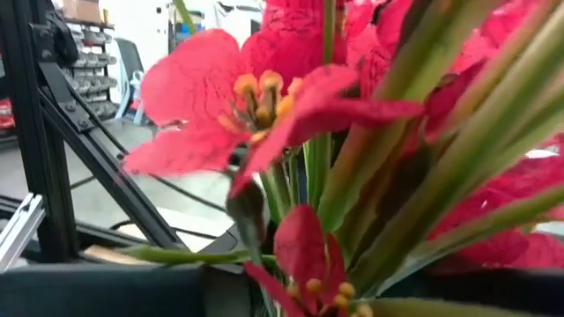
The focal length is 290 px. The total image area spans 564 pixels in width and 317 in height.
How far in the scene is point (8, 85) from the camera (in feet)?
0.96

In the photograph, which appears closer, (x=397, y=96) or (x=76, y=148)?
(x=397, y=96)

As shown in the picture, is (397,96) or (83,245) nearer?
(397,96)

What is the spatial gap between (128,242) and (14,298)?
0.44 meters

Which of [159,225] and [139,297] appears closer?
[139,297]

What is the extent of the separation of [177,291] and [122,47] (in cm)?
295.7

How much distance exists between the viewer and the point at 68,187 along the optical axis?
35.0 centimetres

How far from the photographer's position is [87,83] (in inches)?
133.95

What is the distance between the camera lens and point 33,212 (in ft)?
1.09

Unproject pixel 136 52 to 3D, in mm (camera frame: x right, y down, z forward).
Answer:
(-1346, -978, 2541)

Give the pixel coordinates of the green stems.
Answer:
(434,192)

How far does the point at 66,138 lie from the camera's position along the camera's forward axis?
307 mm

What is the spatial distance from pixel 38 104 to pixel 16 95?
0.93 inches

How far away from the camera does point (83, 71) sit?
3360mm

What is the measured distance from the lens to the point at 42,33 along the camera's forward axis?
28.4cm

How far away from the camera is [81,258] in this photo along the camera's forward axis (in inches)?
14.88

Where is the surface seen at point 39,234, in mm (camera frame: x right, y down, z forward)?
(-308, 91, 352)

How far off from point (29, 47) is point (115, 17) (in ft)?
12.51
